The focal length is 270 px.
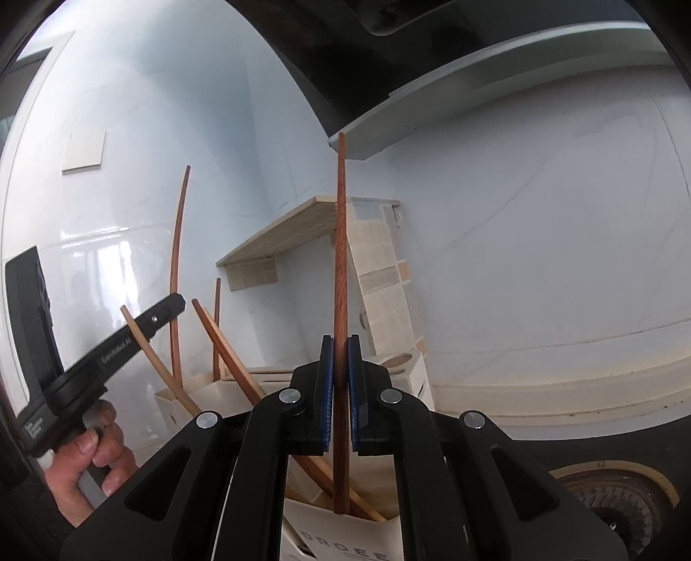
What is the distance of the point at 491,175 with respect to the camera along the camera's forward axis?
0.812ft

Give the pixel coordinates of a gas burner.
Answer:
[613,501]

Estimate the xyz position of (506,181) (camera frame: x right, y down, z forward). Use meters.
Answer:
(0.176, -0.110, 0.238)

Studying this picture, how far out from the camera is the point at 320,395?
0.272 feet

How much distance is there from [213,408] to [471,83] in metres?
0.352

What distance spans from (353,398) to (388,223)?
259 millimetres

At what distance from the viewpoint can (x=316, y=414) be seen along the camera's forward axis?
7.5 centimetres

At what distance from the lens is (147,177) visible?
1.135 feet

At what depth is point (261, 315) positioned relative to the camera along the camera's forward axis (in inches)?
19.12

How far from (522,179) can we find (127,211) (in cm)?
56.2

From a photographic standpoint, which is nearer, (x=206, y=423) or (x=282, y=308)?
(x=206, y=423)

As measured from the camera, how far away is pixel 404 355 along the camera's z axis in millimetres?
134

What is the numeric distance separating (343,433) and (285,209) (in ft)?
1.529

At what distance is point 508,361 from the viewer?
0.272 m

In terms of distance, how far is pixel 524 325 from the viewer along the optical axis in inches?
9.97

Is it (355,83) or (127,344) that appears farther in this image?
(355,83)

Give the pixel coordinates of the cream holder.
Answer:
[341, 548]

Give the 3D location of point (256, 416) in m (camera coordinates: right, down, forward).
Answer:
(-0.026, 0.039, 0.068)

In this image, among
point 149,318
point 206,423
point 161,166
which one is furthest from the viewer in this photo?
point 161,166
